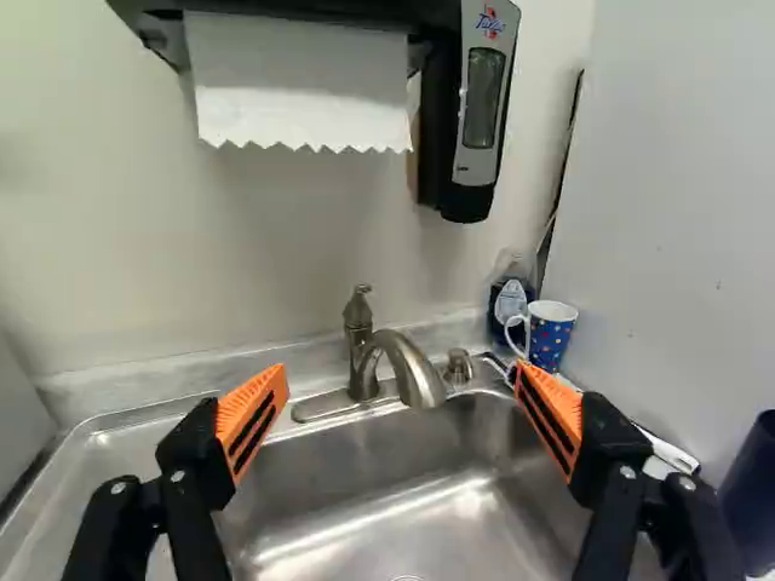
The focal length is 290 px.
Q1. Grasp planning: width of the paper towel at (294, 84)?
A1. 0.113 meters

